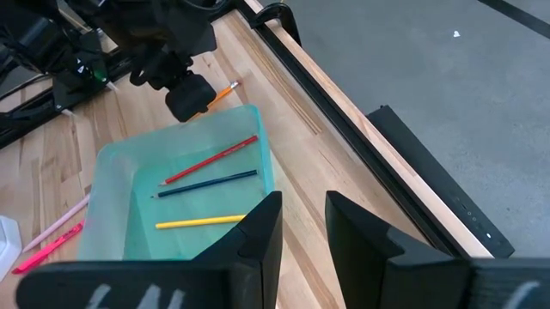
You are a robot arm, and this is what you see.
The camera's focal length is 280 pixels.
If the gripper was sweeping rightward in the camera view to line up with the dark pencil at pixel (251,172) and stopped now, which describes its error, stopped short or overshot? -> Overshot
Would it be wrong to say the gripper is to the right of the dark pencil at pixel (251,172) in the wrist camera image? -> No
